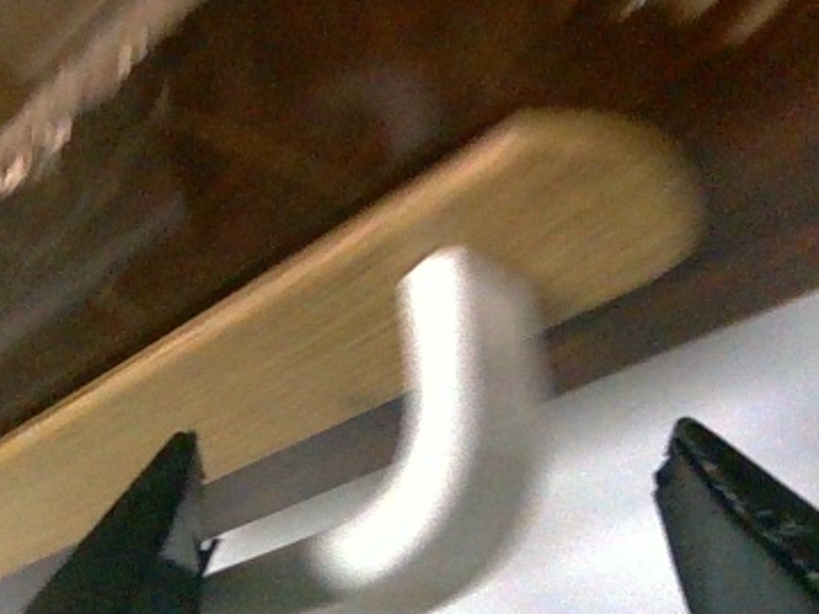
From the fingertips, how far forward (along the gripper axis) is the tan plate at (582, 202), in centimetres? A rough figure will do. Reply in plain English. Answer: 1 cm in the pointing direction.
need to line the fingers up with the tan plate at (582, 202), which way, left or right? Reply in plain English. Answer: From what I can see, right.
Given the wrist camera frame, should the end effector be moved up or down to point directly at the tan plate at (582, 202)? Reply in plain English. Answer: Head up to aim at the tan plate at (582, 202).
